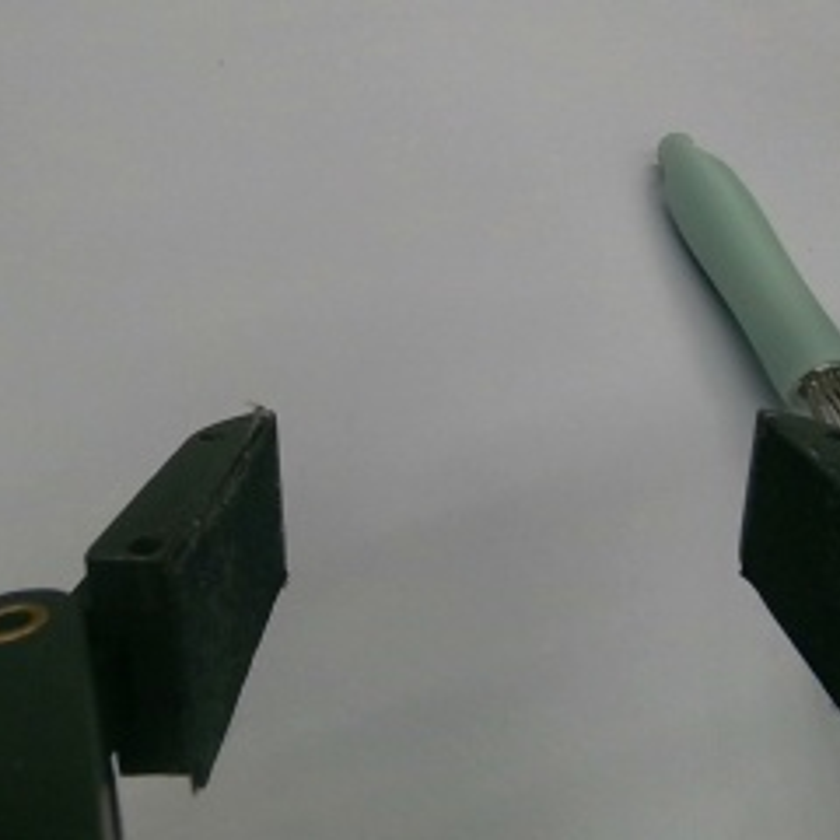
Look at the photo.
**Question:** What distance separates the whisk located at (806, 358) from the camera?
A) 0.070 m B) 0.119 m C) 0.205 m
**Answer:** C)

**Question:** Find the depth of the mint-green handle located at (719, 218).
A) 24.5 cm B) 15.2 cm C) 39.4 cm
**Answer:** A)

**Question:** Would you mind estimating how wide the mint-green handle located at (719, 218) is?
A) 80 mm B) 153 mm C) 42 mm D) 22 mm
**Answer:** D)

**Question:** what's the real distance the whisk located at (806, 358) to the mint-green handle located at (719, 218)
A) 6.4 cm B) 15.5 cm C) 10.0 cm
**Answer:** A)

